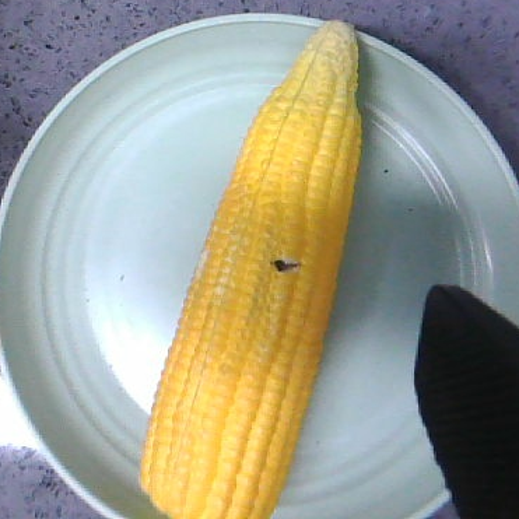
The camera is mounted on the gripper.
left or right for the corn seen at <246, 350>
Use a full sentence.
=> Relative to the end effector, the corn seen at <246, 350> falls on the right.
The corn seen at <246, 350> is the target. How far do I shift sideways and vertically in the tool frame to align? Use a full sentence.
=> The alignment correction needed for the corn seen at <246, 350> in the tool frame is 1.1 cm right and 6.5 cm down.
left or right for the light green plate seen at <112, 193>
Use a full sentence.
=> Relative to the end effector, the light green plate seen at <112, 193> falls on the left.
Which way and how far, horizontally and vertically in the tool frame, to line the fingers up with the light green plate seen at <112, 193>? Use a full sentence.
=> In the gripper's own frame, pointing the fingers straight at the light green plate seen at <112, 193> calls for a shift of 3.8 cm left and 3.9 cm down.
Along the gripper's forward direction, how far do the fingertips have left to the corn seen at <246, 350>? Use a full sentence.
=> To be level with the corn seen at <246, 350>, the gripper must still advance 8.4 cm.
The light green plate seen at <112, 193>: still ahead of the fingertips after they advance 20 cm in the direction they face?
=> No
